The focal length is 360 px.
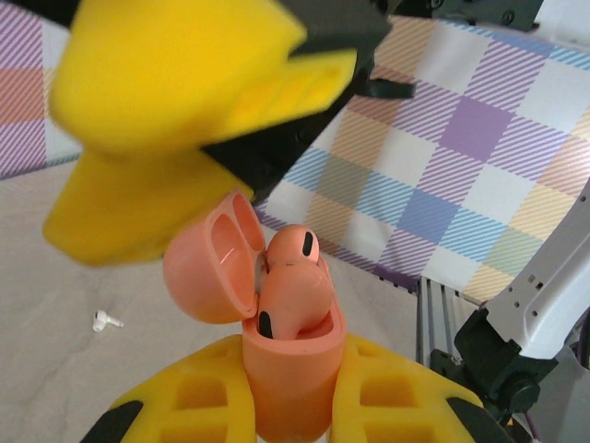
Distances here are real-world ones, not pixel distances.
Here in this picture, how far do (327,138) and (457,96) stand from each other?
23.4cm

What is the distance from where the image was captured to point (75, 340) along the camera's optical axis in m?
0.384

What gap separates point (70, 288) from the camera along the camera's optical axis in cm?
44.1

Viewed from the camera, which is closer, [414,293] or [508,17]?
[508,17]

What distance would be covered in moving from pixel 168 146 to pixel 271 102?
0.023 meters

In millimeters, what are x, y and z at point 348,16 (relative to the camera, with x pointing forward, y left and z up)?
(68, -11, 39)

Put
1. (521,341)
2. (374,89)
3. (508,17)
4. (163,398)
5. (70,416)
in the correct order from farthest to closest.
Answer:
(521,341), (70,416), (508,17), (374,89), (163,398)

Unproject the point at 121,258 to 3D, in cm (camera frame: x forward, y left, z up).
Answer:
(9.3, 4.4, -0.9)

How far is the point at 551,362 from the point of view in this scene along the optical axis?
365mm

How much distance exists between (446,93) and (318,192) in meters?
0.291

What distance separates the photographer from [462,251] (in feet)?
2.280

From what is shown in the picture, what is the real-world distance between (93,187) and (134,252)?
0.020m

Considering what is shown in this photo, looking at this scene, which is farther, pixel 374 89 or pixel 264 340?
pixel 374 89

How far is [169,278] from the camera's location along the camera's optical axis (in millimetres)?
66

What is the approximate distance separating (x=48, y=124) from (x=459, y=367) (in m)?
0.785

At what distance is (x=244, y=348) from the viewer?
0.069 metres

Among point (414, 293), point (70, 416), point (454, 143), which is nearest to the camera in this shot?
point (70, 416)

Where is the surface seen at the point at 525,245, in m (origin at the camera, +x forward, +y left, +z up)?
(0.656, -0.432, -0.041)

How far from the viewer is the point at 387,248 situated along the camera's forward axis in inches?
29.10

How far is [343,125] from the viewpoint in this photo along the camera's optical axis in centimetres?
67.7

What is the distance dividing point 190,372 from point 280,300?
0.022m

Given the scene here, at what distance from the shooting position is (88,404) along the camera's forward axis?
33.3 centimetres

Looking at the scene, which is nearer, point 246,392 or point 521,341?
point 246,392
